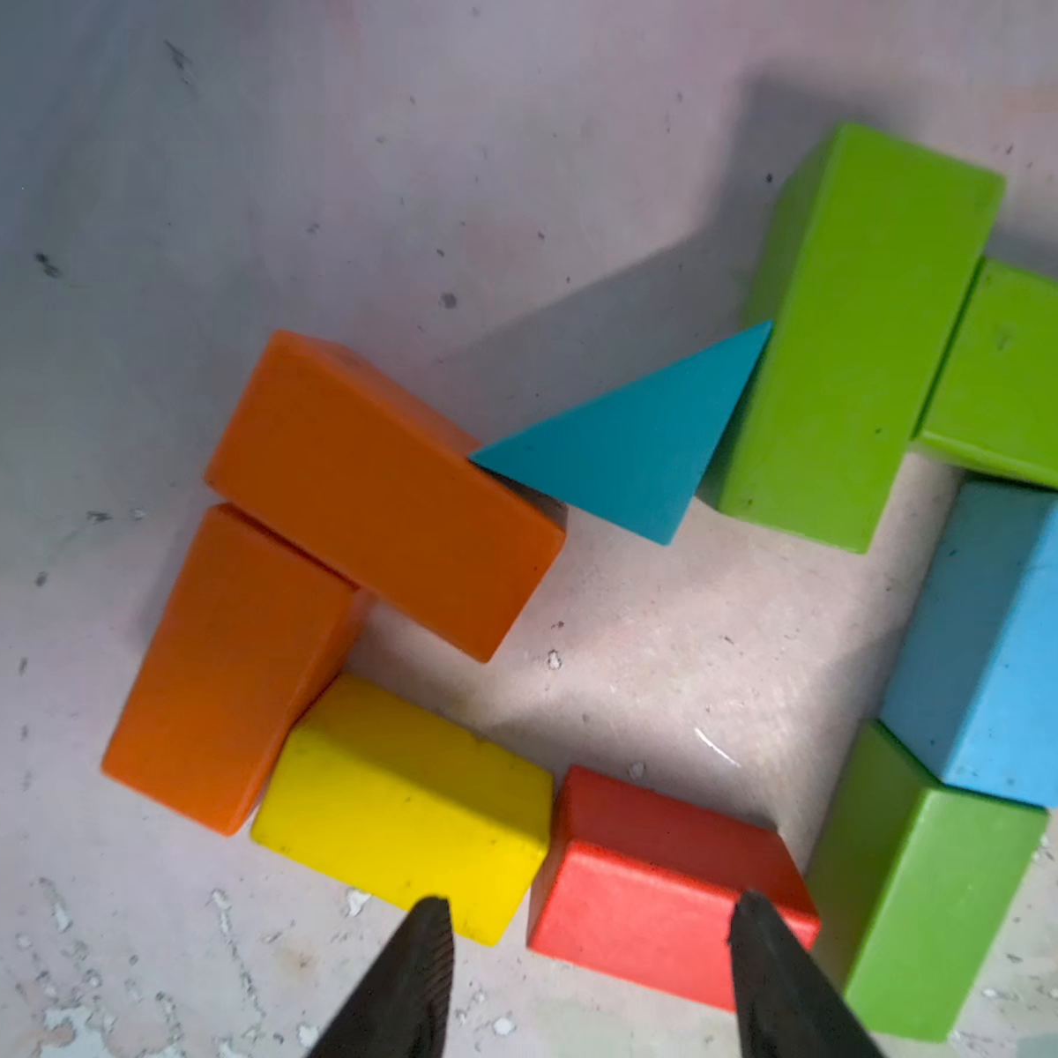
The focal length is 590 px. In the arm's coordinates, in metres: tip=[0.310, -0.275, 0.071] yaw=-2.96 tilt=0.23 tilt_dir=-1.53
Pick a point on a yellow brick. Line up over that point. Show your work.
Yellow brick: pixel (402, 804)
Spot straight below the gripper: (586, 716)
Offset right in the image ~ -0.038 m
Offset up in the image ~ -0.003 m
Image right, in the arm's axes = (cos(yaw), sin(yaw)) = (cos(-2.96), sin(-2.96)) = (-0.984, -0.181)
Image up, in the arm's axes = (-sin(yaw), cos(yaw)) = (0.181, -0.984)
Move = offset right * image right + offset up * image up = -0.038 * (-0.984, -0.181) + (-0.003) * (0.181, -0.984) = (0.037, 0.010) m
Target = tip + move = (0.310, -0.275) + (0.037, 0.010) = (0.347, -0.265) m
Distance to move = sqrt(0.037**2 + 0.010**2) = 0.038 m
Lined up before moving (within 0.02 m)? 0.038 >= 0.02, so no
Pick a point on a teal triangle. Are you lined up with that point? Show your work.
Teal triangle: pixel (631, 447)
Spot straight below the gripper: (586, 716)
Offset right in the image ~ 0.008 m
Offset up in the image ~ 0.065 m
Image right, in the arm's axes = (cos(yaw), sin(yaw)) = (cos(-2.96), sin(-2.96)) = (-0.984, -0.181)
Image up, in the arm's axes = (-sin(yaw), cos(yaw)) = (0.181, -0.984)
Move = offset right * image right + offset up * image up = 0.008 * (-0.984, -0.181) + 0.065 * (0.181, -0.984) = (0.004, -0.065) m
Target = tip + move = (0.310, -0.275) + (0.004, -0.065) = (0.314, -0.340) m
Distance to move = sqrt(0.004**2 + (-0.065)**2) = 0.065 m
Lined up (within 0.02 m)? 0.065 >= 0.02, so no
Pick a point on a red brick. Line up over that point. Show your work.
Red brick: pixel (658, 879)
Spot straight below the gripper: (586, 716)
Offset right in the image ~ 0.015 m
Offset up in the image ~ -0.023 m
Image right, in the arm's axes = (cos(yaw), sin(yaw)) = (cos(-2.96), sin(-2.96)) = (-0.984, -0.181)
Image up, in the arm's axes = (-sin(yaw), cos(yaw)) = (0.181, -0.984)
Move = offset right * image right + offset up * image up = 0.015 * (-0.984, -0.181) + (-0.023) * (0.181, -0.984) = (-0.019, 0.020) m
Target = tip + move = (0.310, -0.275) + (-0.019, 0.020) = (0.291, -0.255) m
Distance to move = sqrt((-0.019)**2 + 0.020**2) = 0.028 m
Lined up before moving (within 0.02 m)? 0.028 >= 0.02, so no
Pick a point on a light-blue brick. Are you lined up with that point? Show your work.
Light-blue brick: pixel (1032, 641)
Spot straight below the gripper: (586, 716)
Offset right in the image ~ 0.087 m
Offset up in the image ~ 0.030 m
Image right, in the arm's axes = (cos(yaw), sin(yaw)) = (cos(-2.96), sin(-2.96)) = (-0.984, -0.181)
Image up, in the arm's axes = (-sin(yaw), cos(yaw)) = (0.181, -0.984)
Move = offset right * image right + offset up * image up = 0.087 * (-0.984, -0.181) + 0.030 * (0.181, -0.984) = (-0.080, -0.045) m
Target = tip + move = (0.310, -0.275) + (-0.080, -0.045) = (0.230, -0.320) m
Distance to move = sqrt((-0.080)**2 + (-0.045)**2) = 0.092 m
Lined up (within 0.02 m)? 0.092 >= 0.02, so no
